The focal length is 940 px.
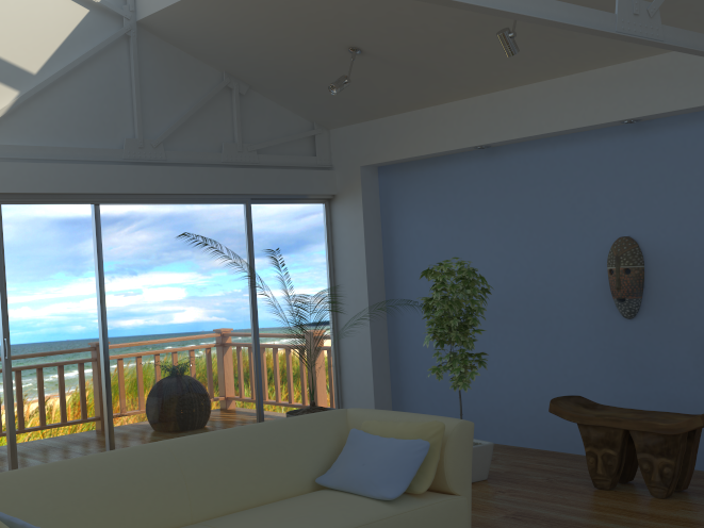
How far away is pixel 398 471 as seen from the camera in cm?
418

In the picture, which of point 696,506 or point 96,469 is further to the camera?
point 696,506

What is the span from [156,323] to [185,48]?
207 cm

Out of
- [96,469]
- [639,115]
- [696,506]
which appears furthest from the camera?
[639,115]

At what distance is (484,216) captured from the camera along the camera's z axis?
7076 mm

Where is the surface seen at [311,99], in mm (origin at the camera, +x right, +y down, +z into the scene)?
(-322, -1300, 7479)

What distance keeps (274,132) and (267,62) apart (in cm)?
80

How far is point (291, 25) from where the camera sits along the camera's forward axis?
20.9 feet

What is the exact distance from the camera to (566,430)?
6.62 m

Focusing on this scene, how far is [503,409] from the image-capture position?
7.02 m

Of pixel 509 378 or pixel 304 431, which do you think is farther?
pixel 509 378

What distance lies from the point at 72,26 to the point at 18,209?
1.36 m

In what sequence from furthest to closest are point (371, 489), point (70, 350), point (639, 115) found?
1. point (70, 350)
2. point (639, 115)
3. point (371, 489)

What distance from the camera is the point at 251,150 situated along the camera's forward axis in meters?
7.44

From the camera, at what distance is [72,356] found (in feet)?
20.9

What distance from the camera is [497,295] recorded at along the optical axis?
23.0 feet

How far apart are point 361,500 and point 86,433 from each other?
9.67 feet

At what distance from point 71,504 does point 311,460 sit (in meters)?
1.23

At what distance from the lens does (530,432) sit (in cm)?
684

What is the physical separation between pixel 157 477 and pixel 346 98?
4.06 m

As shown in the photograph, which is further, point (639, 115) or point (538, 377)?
point (538, 377)

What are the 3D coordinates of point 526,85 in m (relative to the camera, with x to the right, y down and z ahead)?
(1.19, -1.21, 6.50)

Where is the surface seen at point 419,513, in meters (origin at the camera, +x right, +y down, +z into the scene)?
(0.29, 1.08, 4.10)
